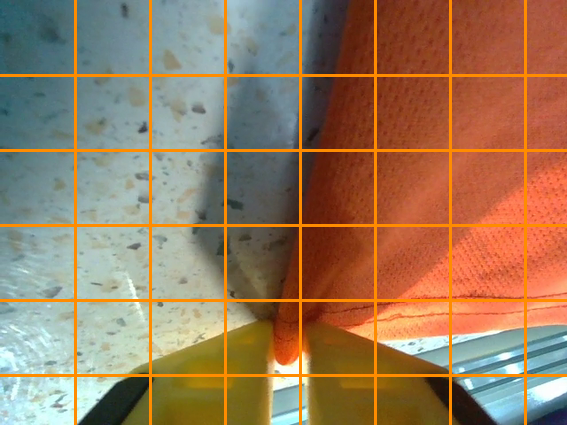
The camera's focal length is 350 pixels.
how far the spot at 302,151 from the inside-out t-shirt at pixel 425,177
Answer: 1.1 inches.
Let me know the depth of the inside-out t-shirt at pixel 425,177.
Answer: 2.8 inches.
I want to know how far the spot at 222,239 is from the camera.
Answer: 2.7 inches.
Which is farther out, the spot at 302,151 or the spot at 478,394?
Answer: The spot at 478,394.
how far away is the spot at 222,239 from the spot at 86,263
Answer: 1.0 inches.
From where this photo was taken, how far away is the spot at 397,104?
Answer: 2.4 inches.
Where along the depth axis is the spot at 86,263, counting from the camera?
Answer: 2.4 inches.
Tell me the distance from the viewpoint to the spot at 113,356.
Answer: 3.1 inches.
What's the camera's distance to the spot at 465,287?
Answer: 4.0 inches.
